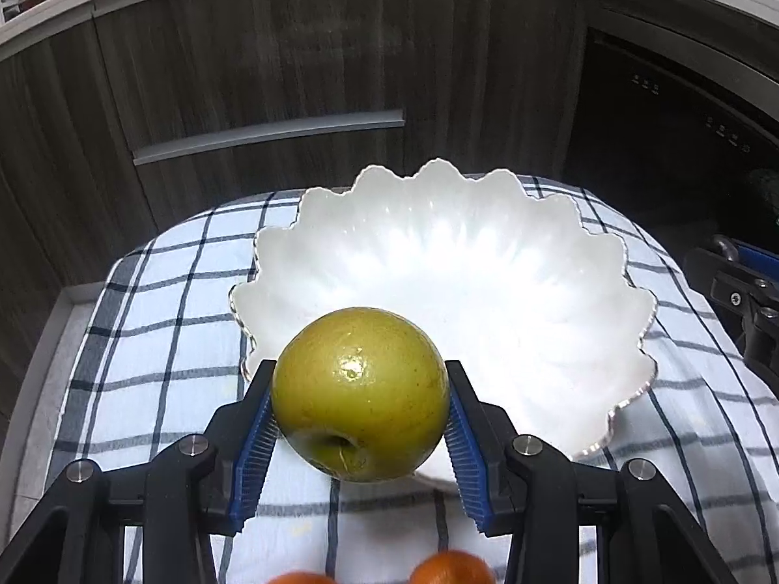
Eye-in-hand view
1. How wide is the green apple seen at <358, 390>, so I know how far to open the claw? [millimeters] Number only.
42
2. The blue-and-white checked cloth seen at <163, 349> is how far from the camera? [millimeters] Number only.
292
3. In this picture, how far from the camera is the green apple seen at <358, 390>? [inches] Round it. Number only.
3
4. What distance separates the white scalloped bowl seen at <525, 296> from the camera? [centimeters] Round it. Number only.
31
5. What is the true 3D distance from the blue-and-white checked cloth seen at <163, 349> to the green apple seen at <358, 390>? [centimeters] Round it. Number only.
26
